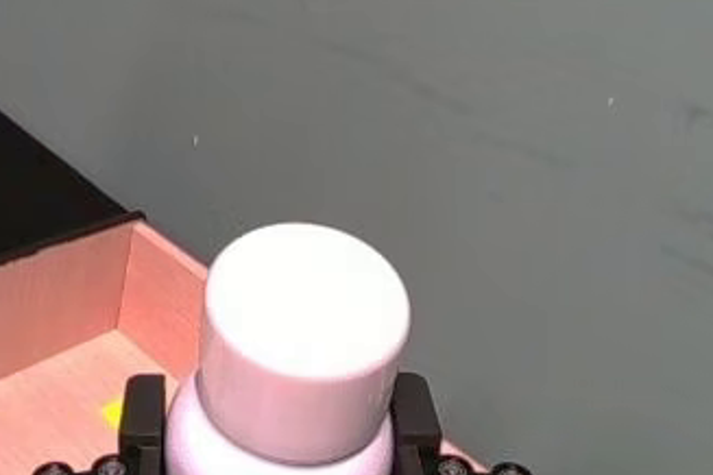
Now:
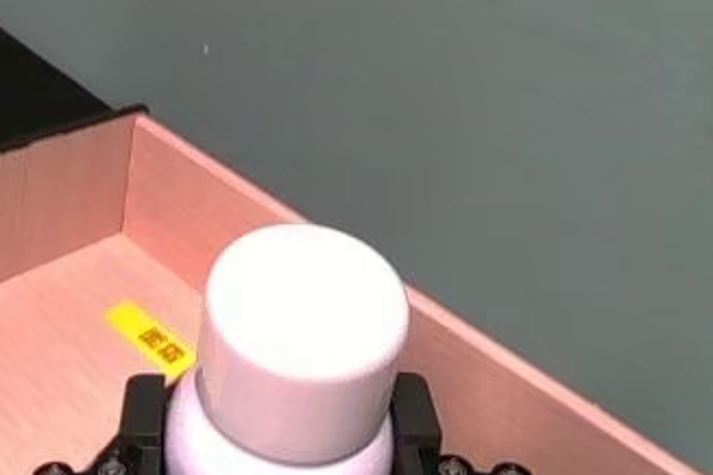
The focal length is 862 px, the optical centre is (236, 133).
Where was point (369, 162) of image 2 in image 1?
hidden
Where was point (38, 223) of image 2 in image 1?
[40, 322]
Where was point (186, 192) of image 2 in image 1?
[179, 296]
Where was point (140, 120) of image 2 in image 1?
[138, 227]
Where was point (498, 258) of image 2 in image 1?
[467, 353]
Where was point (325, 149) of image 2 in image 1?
hidden
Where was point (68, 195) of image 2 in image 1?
[69, 296]
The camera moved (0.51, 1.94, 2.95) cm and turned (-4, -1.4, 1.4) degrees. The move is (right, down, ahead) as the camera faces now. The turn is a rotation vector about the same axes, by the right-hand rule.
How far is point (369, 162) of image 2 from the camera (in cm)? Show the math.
In image 1: hidden, so can't triangulate
Depth by eye ≈ 46.6 cm
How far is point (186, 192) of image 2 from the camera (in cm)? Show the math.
In image 1: (179, 296)
Lens distortion: small
Corrected for the turn = (179, 296) rotated by (4, 1.4, -1.4) degrees = (204, 235)
Disparity in y = 235 − 192 = 43 px
Pixels from centre = 235 − 133 = 102 px
Depth = (focal length × move down − pixels from centre × move ahead) ÷ disparity = (862 × 1.94 − 102 × 2.95) ÷ 43 = (1672.28 − 300.9) ÷ 43 = 1371.38 ÷ 43 = 31.9 cm
